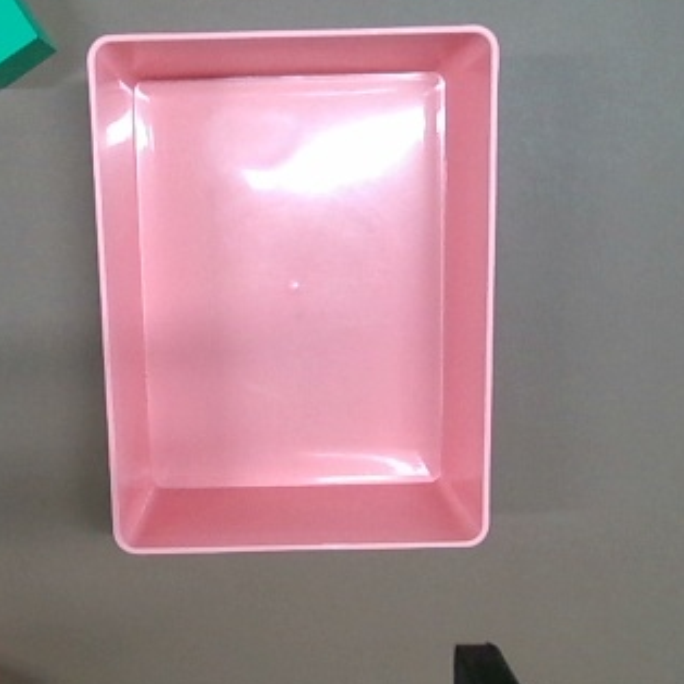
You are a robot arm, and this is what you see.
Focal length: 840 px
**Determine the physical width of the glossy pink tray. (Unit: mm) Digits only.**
246

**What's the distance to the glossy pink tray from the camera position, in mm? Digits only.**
529

